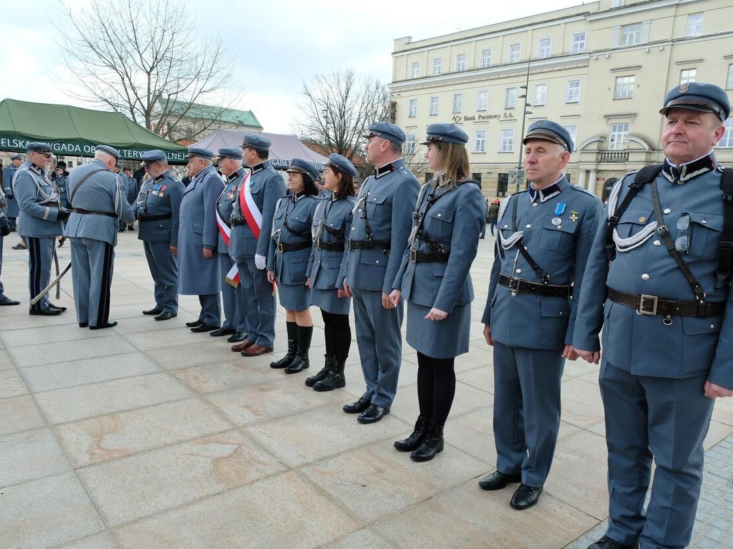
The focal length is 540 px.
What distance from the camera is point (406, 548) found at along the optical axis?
2496 millimetres

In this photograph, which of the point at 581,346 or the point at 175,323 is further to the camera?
the point at 175,323

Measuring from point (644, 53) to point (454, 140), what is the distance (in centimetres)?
4133

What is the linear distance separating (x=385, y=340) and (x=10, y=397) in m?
2.85

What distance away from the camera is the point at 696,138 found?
2.15m

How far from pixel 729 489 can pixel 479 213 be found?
2.11 meters

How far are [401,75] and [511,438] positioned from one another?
54168 mm

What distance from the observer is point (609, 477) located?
101 inches

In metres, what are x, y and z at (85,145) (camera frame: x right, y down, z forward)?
(-6.80, -3.13, 13.18)

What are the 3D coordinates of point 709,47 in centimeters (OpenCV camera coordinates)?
(2225, -1474, 3525)

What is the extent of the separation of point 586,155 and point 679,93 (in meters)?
40.6

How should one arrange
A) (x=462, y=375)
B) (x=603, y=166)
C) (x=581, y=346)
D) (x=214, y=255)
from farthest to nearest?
(x=603, y=166) → (x=214, y=255) → (x=462, y=375) → (x=581, y=346)

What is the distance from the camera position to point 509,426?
3.05 m

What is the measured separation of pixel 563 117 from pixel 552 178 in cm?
4379

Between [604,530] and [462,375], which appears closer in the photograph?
[604,530]

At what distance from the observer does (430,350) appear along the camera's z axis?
329cm

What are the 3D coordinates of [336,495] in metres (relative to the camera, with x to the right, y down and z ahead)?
(-0.16, 1.19, 2.92)

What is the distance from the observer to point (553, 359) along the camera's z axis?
283 centimetres

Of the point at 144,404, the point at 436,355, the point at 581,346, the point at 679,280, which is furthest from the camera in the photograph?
the point at 144,404

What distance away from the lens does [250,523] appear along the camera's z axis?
8.62 ft

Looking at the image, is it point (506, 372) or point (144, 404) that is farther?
point (144, 404)

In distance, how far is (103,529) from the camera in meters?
2.54

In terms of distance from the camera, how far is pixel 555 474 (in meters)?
3.24
